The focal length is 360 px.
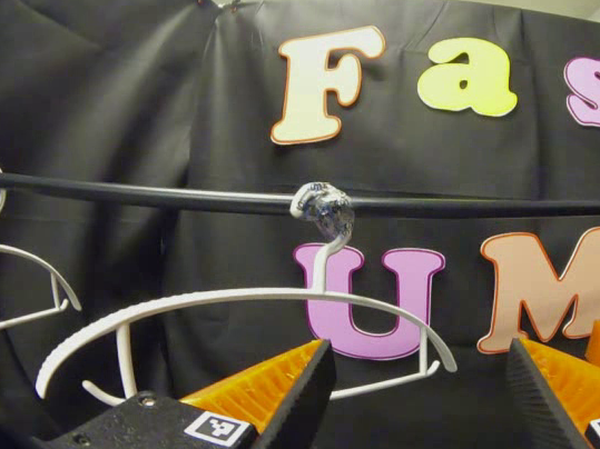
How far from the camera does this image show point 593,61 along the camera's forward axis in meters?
0.529

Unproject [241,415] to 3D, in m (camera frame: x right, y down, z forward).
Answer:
(-0.023, 0.064, 0.092)

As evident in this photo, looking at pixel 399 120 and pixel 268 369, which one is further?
pixel 399 120

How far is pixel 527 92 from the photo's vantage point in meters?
0.572

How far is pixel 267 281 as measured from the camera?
0.713m

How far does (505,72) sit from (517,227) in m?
0.384

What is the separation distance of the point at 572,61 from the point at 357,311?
79.3cm

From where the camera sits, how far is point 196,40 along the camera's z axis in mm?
923

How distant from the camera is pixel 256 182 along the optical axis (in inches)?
29.65

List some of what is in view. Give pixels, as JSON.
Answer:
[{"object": "bare white hanger", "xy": [246, 297]}, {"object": "black rail", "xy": [491, 206]}]

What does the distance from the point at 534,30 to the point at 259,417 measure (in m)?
0.942

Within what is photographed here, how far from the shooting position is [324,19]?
78.7cm

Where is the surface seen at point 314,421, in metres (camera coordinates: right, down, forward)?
(-0.002, 0.087, 0.121)

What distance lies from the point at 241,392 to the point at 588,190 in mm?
715

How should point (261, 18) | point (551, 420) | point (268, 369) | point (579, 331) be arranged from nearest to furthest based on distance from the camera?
point (551, 420)
point (268, 369)
point (579, 331)
point (261, 18)

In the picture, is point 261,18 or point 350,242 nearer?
point 350,242

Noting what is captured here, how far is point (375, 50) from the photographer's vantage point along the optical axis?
0.702 m

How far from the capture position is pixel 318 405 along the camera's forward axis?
12.9 centimetres
